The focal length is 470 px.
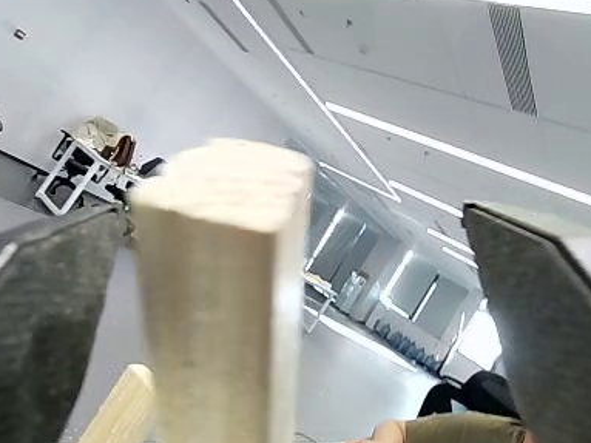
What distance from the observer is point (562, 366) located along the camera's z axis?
6.4 centimetres

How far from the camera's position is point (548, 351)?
0.067 m

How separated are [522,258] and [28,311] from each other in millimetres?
73

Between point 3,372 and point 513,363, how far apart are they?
74mm

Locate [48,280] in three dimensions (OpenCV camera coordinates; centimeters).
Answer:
(-3.5, 0.8, 7.0)

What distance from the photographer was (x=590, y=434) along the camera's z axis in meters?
0.061

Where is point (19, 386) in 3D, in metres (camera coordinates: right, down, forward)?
(-0.035, 0.021, 0.063)

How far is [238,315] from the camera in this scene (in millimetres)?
71

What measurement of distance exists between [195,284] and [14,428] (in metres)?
0.028

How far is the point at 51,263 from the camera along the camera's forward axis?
0.071 m

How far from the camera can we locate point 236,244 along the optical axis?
6.7cm

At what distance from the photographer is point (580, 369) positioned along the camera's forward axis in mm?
61

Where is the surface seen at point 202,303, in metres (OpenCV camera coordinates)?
(-0.013, 0.012, 0.070)

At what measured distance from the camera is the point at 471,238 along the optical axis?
9.4 centimetres

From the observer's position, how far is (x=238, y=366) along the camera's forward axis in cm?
7.4
